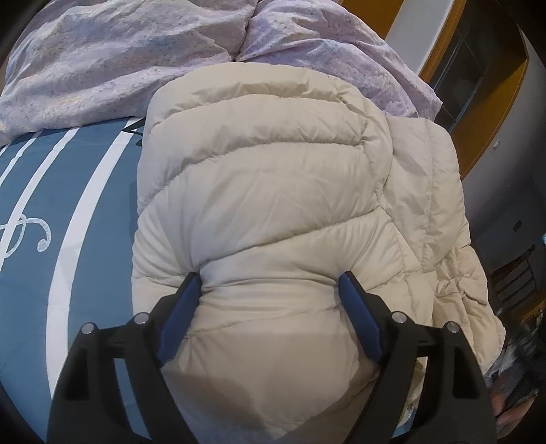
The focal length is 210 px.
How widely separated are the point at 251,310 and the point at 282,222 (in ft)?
0.139

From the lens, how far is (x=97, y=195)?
0.171m

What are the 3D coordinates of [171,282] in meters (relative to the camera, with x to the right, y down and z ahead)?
(-0.056, 0.033, 0.104)

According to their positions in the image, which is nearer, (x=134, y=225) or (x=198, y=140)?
(x=198, y=140)

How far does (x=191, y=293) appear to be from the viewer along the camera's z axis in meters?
0.092

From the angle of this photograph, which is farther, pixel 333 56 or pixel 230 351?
pixel 333 56

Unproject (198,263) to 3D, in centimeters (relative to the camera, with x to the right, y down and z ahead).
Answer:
(-3.7, 2.0, 10.0)

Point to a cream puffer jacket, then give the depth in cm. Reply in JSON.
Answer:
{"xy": [273, 191], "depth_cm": 9.3}

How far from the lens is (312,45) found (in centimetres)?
26.4

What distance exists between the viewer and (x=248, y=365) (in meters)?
0.074

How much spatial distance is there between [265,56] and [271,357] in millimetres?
416

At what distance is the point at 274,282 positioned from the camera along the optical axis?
0.093 m

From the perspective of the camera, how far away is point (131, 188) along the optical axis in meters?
0.194

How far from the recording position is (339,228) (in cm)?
10.8

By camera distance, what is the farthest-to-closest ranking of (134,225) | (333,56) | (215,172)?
(333,56), (134,225), (215,172)

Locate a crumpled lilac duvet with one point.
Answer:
(119,61)

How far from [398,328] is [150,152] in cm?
14.9

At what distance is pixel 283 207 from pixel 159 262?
74 millimetres

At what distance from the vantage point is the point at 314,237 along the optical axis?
10.0 centimetres
